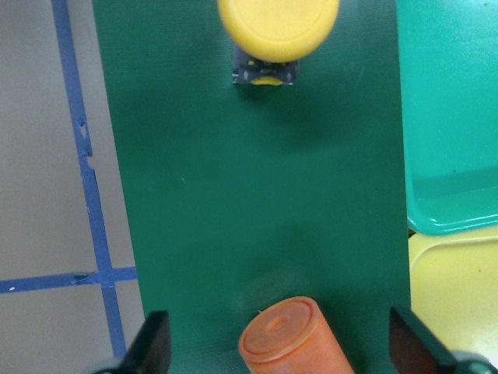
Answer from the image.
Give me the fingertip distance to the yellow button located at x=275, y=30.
around 11.8 centimeters

